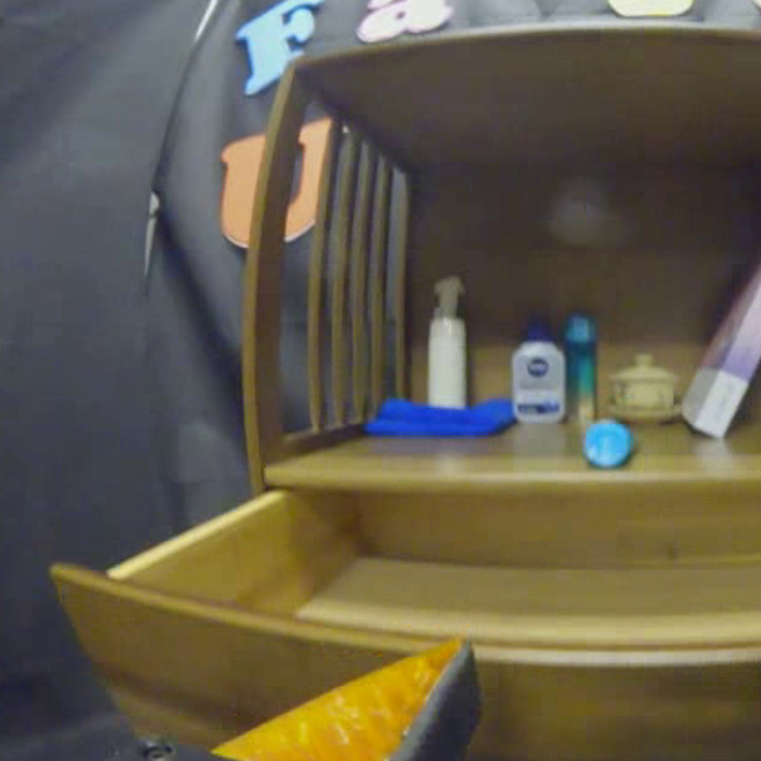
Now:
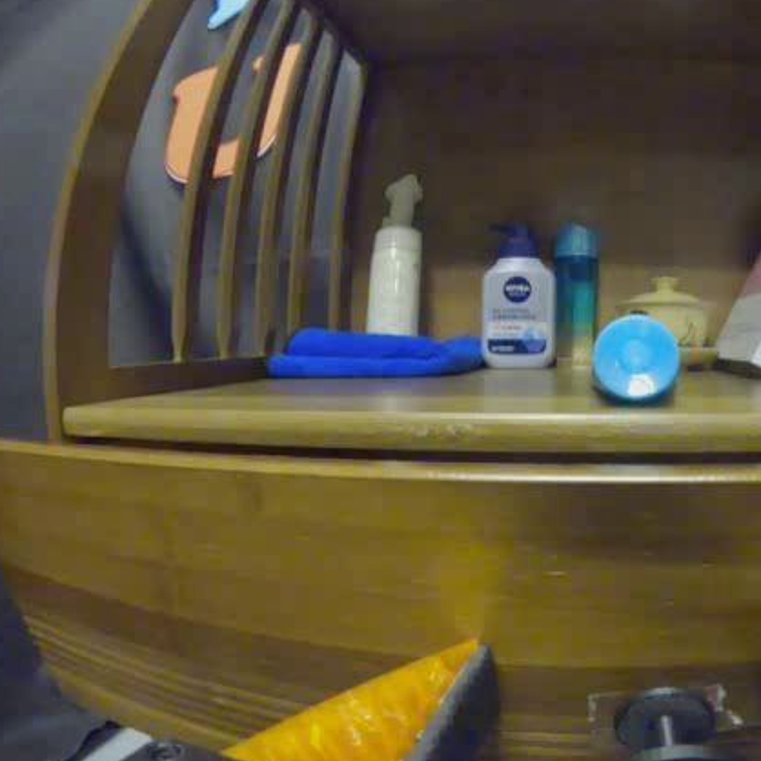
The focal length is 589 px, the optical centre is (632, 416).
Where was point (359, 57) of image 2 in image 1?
[403, 168]
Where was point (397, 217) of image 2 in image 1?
[446, 309]
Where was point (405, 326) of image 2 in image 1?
[456, 396]
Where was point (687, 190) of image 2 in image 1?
[661, 280]
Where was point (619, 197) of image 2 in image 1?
[611, 285]
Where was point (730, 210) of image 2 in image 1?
[695, 296]
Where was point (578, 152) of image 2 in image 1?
[577, 252]
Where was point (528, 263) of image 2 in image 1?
[545, 346]
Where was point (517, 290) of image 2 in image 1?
[538, 368]
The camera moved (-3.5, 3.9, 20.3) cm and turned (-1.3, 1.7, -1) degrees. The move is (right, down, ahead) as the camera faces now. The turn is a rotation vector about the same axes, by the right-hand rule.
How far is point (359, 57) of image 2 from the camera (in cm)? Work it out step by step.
Match in image 1: (403, 168)
Lens distortion: too large to triangulate
Depth ≈ 43.5 cm
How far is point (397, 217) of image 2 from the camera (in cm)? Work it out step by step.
Match in image 1: (446, 309)
Lens distortion: too large to triangulate
Depth ≈ 49.3 cm
